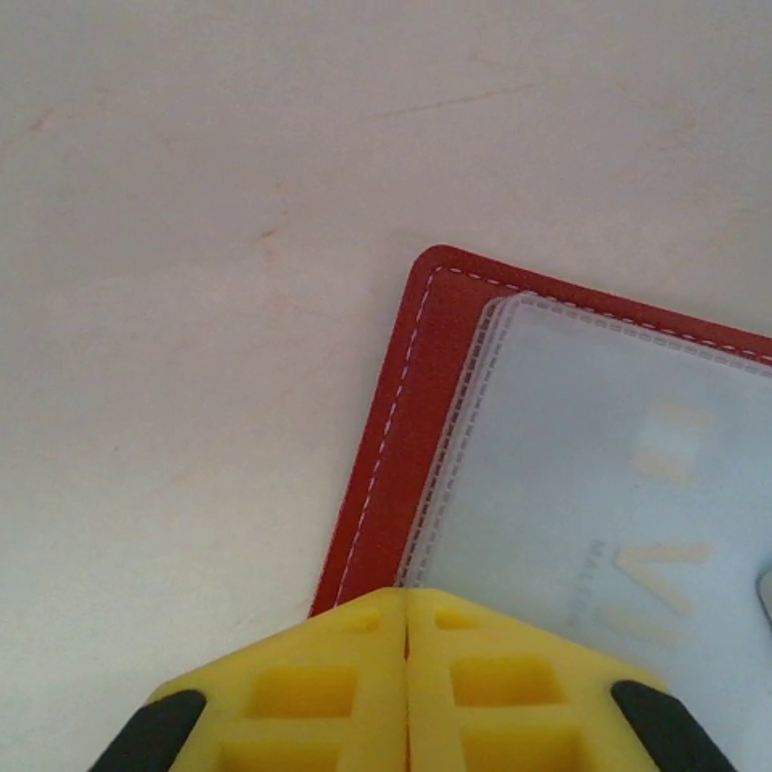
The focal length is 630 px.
> Report fingertip-to-card holder at pixel (414, 418) range. Give it in cm. Reply in plain English.
The gap is 3.0 cm.
